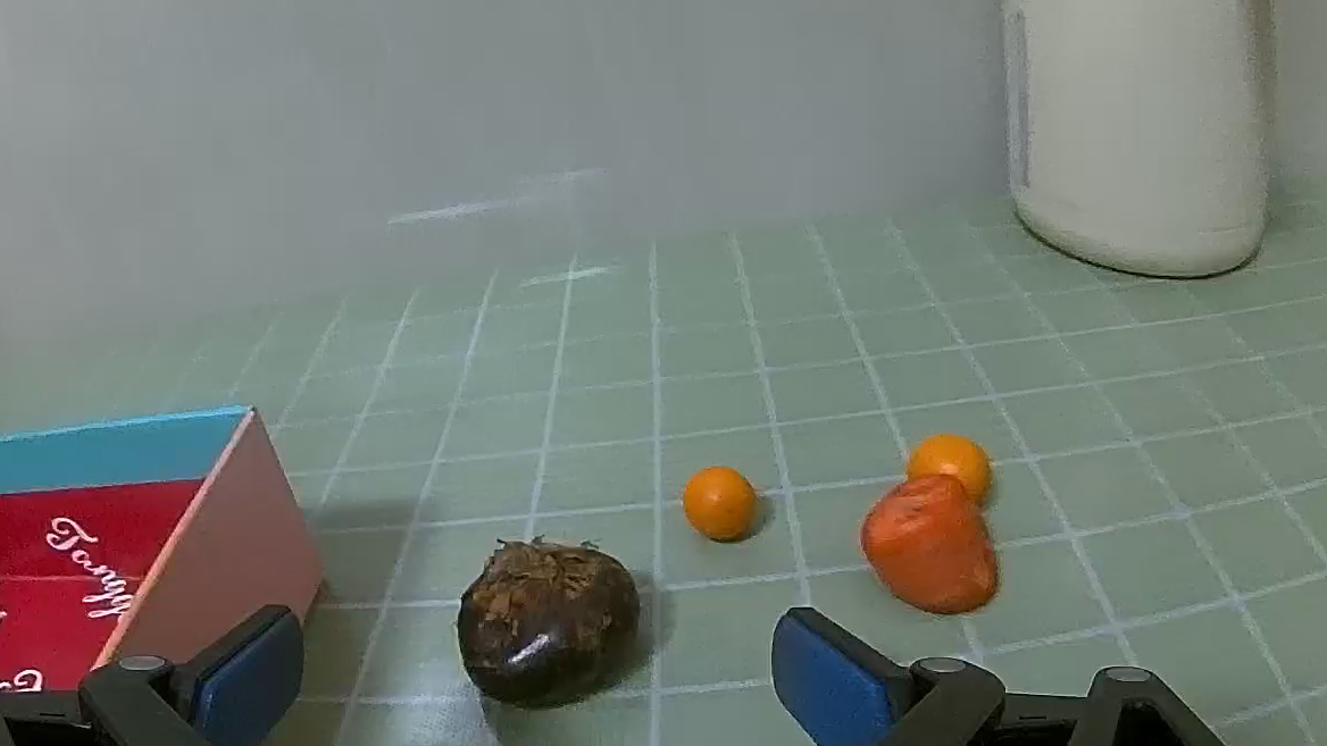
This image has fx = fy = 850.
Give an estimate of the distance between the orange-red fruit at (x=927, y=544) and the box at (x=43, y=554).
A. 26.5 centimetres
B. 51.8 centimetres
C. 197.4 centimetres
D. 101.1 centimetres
A. 26.5 centimetres

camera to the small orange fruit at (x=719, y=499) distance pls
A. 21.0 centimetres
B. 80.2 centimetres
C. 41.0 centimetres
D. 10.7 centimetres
A. 21.0 centimetres

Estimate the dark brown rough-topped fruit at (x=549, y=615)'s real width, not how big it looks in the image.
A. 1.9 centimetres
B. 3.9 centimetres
B. 3.9 centimetres

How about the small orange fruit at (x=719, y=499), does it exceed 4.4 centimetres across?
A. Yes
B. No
B. No

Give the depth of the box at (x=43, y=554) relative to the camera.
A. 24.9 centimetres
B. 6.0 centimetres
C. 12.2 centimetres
A. 24.9 centimetres

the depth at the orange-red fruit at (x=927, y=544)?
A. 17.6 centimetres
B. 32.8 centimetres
A. 17.6 centimetres

